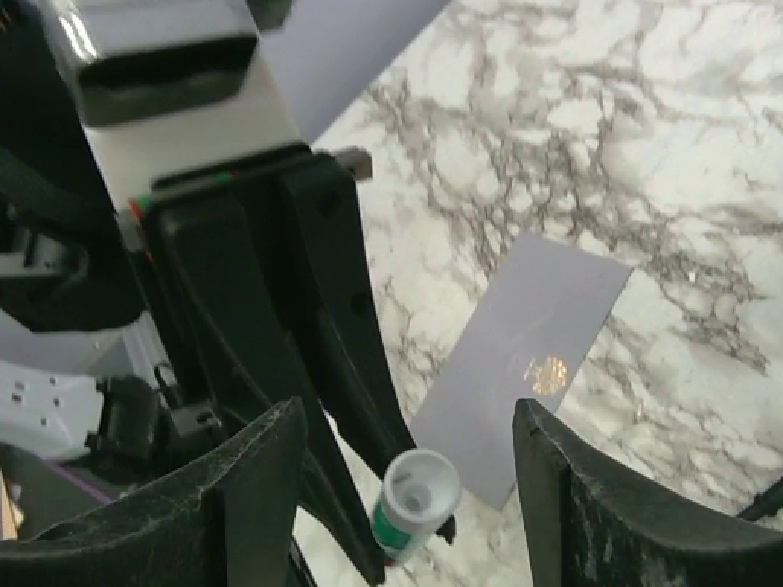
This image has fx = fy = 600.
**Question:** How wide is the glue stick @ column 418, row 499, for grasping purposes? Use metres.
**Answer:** Approx. 0.018 meters.

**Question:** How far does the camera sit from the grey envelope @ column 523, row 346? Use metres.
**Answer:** Approx. 0.501 meters.

